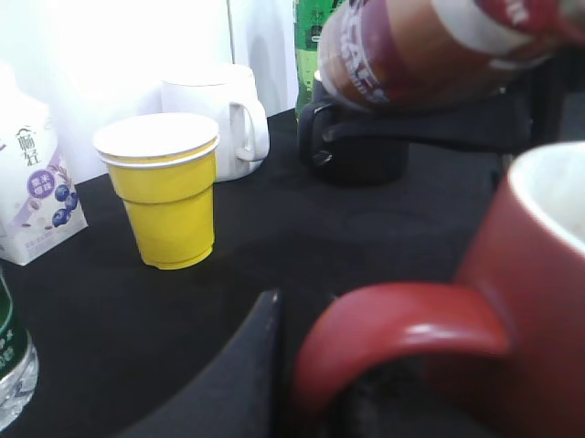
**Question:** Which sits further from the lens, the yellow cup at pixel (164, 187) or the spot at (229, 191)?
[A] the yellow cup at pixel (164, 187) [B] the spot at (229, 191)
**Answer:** B

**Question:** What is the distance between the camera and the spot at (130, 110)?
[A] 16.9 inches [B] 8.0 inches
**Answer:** A

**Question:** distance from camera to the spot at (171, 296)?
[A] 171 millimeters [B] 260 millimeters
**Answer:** B

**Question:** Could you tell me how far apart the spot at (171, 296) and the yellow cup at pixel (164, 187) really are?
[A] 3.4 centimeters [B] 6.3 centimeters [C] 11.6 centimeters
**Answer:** B

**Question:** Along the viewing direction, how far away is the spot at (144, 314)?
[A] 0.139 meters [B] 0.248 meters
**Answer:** B

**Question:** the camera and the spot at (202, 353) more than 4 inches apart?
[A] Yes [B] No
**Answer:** A

